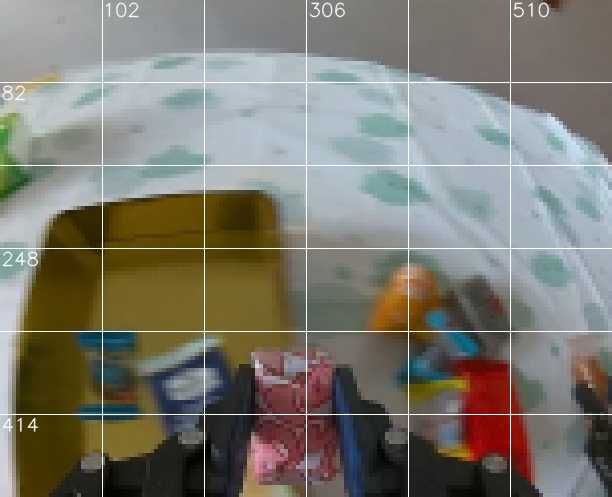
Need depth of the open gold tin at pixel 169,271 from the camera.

237 millimetres

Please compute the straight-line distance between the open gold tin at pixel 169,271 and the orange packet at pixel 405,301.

172 millimetres

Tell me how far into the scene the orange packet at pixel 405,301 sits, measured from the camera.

208 millimetres

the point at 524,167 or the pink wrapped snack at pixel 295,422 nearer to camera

the pink wrapped snack at pixel 295,422

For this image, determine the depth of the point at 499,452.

159 millimetres

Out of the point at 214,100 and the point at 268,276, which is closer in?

the point at 268,276

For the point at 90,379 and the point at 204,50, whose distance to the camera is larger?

the point at 204,50

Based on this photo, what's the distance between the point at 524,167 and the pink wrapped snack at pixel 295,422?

444 millimetres

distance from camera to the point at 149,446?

169 millimetres

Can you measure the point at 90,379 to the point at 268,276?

148 millimetres

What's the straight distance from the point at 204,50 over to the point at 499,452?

1273 millimetres

